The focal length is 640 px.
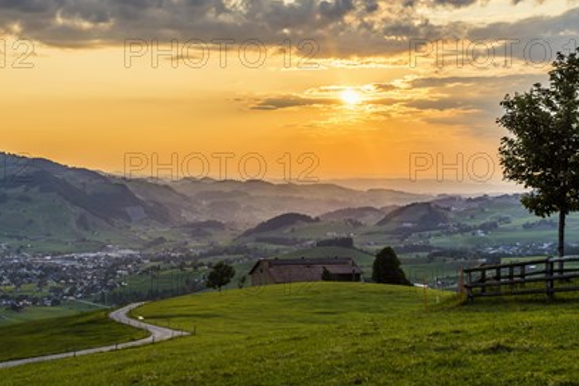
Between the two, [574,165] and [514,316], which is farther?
[574,165]

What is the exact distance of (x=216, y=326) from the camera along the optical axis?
68.7 meters

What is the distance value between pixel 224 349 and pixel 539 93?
31647 millimetres

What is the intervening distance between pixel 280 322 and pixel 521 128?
109 feet

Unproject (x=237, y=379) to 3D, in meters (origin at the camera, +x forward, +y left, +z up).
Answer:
(27.56, 2.28, -8.16)

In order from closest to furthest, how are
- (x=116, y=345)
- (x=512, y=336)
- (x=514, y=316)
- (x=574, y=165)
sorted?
1. (x=512, y=336)
2. (x=514, y=316)
3. (x=574, y=165)
4. (x=116, y=345)

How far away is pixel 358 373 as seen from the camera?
25529 mm

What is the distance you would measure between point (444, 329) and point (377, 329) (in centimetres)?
553

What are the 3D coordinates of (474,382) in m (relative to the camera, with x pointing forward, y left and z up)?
(22.33, -6.42, -6.62)

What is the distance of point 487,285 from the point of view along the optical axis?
138ft

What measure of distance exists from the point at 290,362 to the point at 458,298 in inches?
775

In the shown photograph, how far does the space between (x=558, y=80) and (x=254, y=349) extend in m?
32.7

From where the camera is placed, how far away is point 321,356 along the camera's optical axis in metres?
29.5

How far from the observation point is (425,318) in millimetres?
38742

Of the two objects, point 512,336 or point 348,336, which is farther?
point 348,336

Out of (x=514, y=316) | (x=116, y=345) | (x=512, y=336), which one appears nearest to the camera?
(x=512, y=336)

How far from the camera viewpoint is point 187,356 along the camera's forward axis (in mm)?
38043

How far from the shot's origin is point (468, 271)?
43.7 metres

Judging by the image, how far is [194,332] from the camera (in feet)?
212

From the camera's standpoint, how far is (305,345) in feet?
111

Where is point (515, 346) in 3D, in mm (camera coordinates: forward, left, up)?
(25445, -8921, -6103)

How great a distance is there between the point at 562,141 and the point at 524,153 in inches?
110

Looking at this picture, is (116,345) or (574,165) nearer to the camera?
(574,165)
